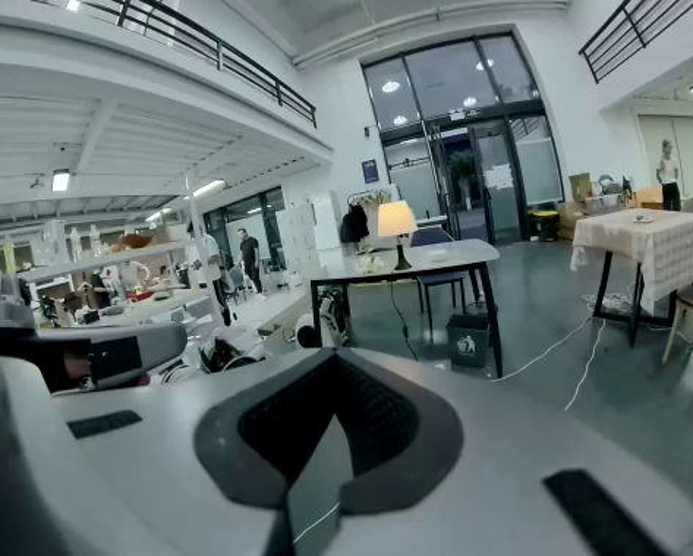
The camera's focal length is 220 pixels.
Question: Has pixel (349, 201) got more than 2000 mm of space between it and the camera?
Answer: Yes

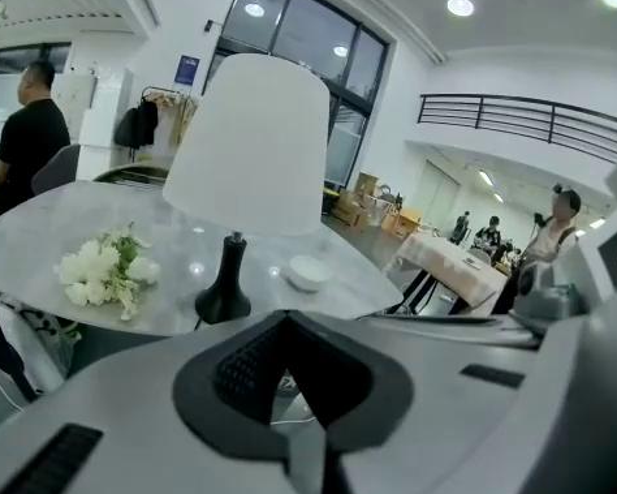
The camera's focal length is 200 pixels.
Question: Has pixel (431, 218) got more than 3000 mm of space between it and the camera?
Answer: Yes

